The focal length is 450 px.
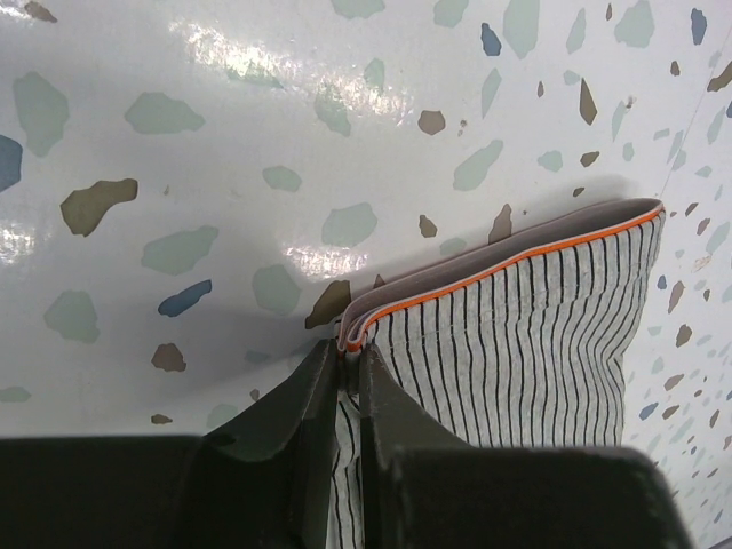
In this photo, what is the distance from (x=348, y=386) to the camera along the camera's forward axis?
153 mm

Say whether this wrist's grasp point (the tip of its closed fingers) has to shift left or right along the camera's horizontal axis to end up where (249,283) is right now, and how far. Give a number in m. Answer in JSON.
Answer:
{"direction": "left", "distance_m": 0.029}

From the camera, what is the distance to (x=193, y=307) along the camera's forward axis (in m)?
0.130

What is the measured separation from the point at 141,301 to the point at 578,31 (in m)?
0.169

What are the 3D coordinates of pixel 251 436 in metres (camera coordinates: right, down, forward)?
(-0.021, 0.027, 0.075)

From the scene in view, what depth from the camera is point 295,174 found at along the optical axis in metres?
0.129

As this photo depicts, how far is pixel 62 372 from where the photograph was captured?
120 mm

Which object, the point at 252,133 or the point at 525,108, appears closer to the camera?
the point at 252,133

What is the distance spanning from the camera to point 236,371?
144mm

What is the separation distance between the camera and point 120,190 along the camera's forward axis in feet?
0.363

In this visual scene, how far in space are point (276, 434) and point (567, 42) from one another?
0.160 m

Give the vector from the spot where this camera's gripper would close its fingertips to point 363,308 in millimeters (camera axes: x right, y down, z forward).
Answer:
(5, -14, 7)

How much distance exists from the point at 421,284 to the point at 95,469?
13.7 centimetres

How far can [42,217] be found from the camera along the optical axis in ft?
0.345

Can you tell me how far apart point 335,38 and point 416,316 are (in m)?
0.092

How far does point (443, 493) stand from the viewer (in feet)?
0.136

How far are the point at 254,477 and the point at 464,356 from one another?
13.2cm

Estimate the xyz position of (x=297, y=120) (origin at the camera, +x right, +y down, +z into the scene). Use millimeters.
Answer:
(-21, -44, 124)

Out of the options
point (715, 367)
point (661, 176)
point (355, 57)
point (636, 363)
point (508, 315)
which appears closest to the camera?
point (355, 57)

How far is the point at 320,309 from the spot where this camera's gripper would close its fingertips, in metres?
0.017

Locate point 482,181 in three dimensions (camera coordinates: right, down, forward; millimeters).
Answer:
(39, -35, 161)

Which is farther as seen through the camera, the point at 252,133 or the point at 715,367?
the point at 715,367

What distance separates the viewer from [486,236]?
0.564ft

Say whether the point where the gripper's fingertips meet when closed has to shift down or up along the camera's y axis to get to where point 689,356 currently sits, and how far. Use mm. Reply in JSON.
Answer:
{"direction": "down", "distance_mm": 28}

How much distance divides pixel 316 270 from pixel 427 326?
48mm

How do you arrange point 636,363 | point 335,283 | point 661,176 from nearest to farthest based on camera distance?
point 335,283, point 661,176, point 636,363
